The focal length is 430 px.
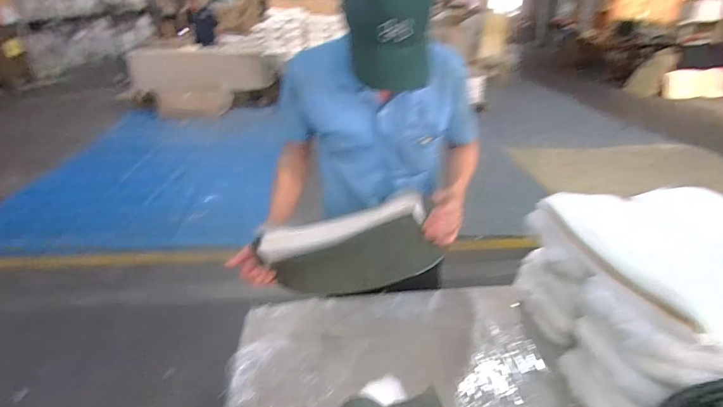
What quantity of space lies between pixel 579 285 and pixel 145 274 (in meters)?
2.135

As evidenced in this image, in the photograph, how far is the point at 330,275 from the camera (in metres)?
1.050

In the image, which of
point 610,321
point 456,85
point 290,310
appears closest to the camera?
point 610,321

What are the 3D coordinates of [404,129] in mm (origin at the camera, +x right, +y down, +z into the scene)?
(99, -169, 977)

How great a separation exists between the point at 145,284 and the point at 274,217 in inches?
59.08

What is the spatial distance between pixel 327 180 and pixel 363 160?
11.5 cm

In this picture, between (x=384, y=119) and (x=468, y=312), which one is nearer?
(x=384, y=119)

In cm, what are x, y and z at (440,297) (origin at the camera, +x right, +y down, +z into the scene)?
(21.1, 25.0, 113.7)

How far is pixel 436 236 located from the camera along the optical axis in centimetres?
94.5

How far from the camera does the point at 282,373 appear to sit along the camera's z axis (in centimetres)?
91.9

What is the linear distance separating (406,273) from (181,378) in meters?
1.482

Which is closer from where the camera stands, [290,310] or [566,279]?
[566,279]

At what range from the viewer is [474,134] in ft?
3.592

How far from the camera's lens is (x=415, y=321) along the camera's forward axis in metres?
1.035

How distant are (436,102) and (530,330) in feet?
1.976

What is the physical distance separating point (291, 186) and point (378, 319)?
1.331 ft

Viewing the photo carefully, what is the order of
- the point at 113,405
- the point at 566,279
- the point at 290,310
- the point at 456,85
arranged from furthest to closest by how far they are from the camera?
the point at 113,405
the point at 290,310
the point at 456,85
the point at 566,279

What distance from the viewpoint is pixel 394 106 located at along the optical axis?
955 mm

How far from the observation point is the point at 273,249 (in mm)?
976

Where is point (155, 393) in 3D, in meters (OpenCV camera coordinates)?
(-0.935, 0.860, 1.938)

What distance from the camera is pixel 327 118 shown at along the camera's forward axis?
3.372ft

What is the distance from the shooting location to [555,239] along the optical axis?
0.903 meters
